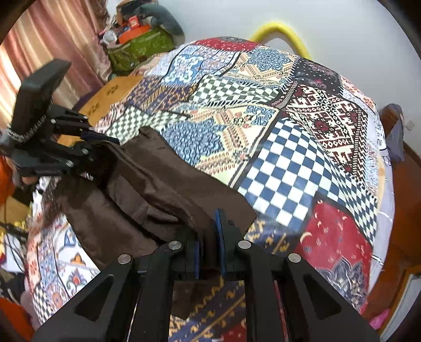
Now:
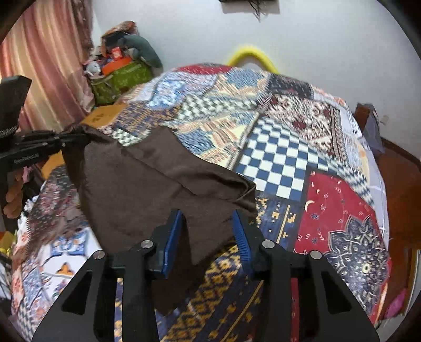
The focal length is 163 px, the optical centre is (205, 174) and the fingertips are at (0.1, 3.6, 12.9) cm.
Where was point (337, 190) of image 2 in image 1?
[339, 226]
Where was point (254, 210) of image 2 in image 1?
[246, 227]
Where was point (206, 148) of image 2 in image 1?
[214, 149]
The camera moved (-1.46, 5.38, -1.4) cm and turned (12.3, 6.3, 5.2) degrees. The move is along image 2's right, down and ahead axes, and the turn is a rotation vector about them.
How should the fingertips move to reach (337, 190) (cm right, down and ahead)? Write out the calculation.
Match in image 1: (339, 226)
Lens distortion: too large to triangulate
Depth by eye ≈ 14.4 cm
Right of the camera ≈ 15.5 cm
Down from the camera ≈ 1.9 cm
From the fingertips = (right, down, depth) − fingertips = (15.5, 1.9, 14.4) − (0.1, 3.6, 12.9) = (15.4, -1.7, 1.5) cm
Is that point where the fingertips would close? no
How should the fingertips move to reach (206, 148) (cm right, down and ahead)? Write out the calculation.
Match in image 1: (214, 149)
Lens distortion: small
With the camera's turn undone = (214, 149) rotated by (-12.3, -6.3, -5.2) degrees = (195, 184)
Disparity in y = 184 − 148 = 36 px
Pixels from centre = 184 − 174 = 10 px
Depth = (focal length × move down − pixels from centre × move ahead) / disparity = (163 × 5.38 − 10 × (-1.4)) / 36 = (876.94 − (-14)) / 36 = 890.94 / 36 = 24.7 cm
Right of the camera = (x − centre x) × depth / focal length = (206 − 205) × 24.7 / 163 = 0.2 cm
Down from the camera = (y − centre y) × depth / focal length = (148 − 174) × 24.7 / 163 = -3.9 cm
From the fingertips = (right, down, depth) − fingertips = (0.2, -3.9, 24.7) − (0.1, 3.6, 12.9) = (0.1, -7.5, 11.8) cm
Is that point where the fingertips would close? no
